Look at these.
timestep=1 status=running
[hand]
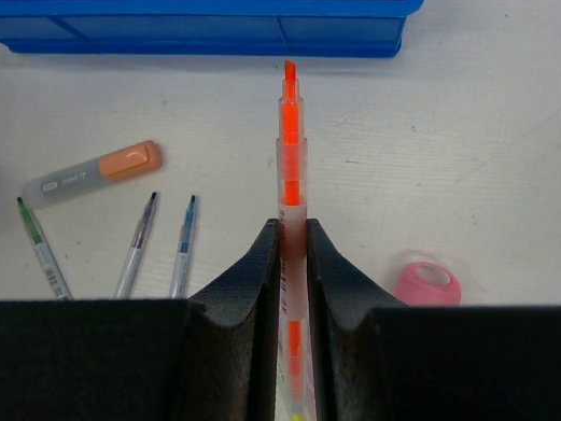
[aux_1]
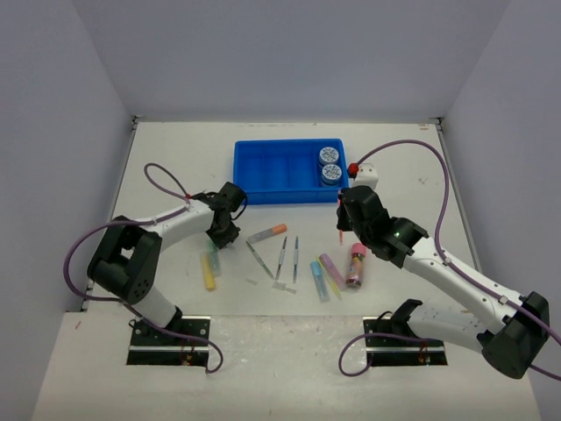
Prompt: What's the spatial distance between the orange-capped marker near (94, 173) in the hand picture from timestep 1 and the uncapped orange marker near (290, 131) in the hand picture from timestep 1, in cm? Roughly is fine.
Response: It comes to 26 cm.

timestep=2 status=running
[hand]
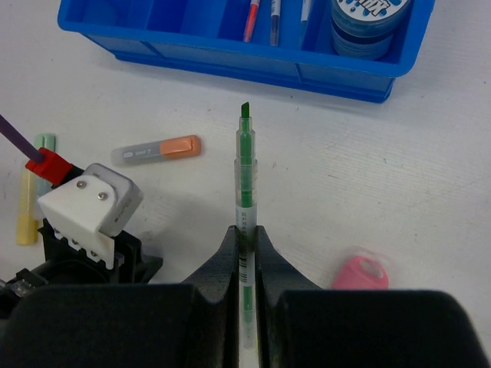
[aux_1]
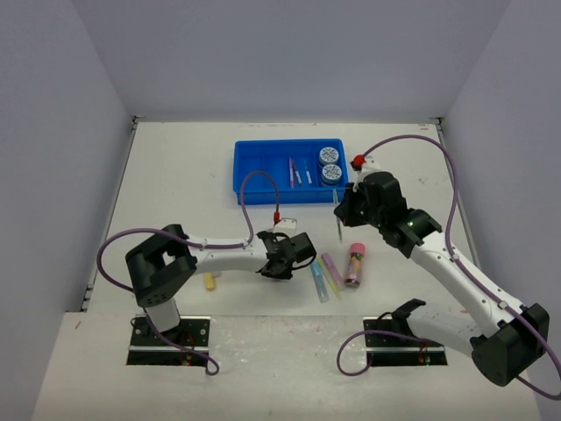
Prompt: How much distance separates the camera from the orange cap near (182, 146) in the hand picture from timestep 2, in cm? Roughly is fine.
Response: I'd estimate 34 cm.

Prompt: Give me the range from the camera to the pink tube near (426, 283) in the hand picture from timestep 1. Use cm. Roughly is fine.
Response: Looks like 28 cm.

